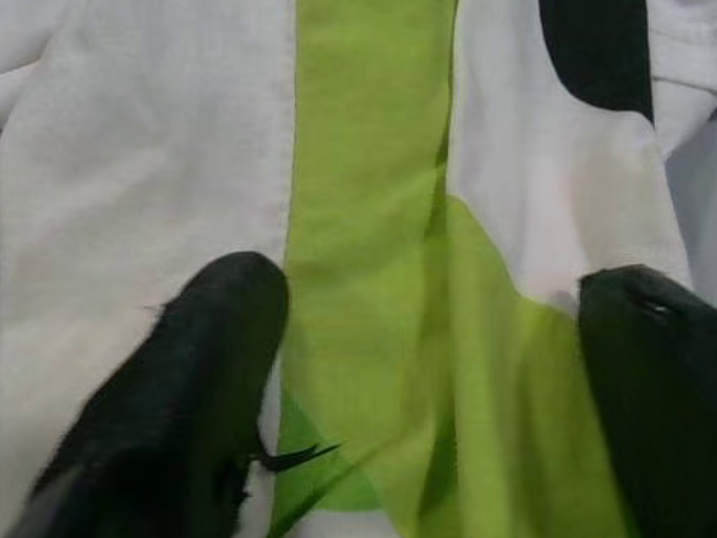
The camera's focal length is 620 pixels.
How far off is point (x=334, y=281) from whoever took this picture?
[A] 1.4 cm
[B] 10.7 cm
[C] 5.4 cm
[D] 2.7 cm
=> B
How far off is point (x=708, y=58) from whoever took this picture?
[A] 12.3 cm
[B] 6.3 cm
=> A
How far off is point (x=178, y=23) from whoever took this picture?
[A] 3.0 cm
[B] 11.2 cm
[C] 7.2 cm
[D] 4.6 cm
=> B
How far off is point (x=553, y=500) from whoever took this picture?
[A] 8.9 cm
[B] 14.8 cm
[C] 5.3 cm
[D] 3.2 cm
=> A
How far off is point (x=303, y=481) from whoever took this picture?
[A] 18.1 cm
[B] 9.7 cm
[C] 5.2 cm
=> B
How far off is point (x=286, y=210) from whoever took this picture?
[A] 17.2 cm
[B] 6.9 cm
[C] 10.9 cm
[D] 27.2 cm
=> C
